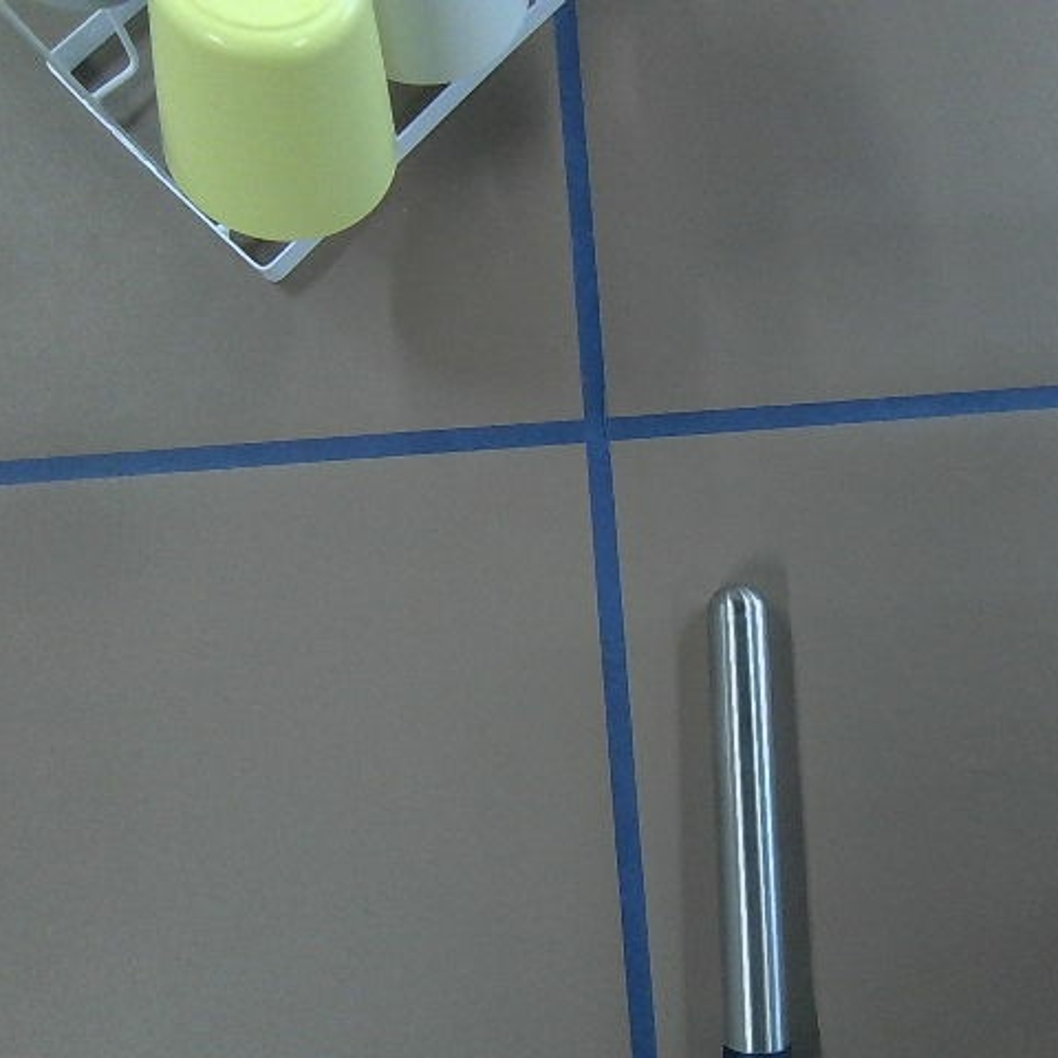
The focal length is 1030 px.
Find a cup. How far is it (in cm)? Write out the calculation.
Location: (270, 87)
Opposite edges: (162, 120), (391, 120)
Apparent size = 391 - 162 = 229 px
True size ~ 7.0 cm
Distance = focal length * true size / apparent size = 1030 * 7.0 / 229 = 31.5 cm
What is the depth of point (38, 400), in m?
0.42
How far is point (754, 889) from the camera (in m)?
0.40
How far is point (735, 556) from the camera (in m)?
0.42
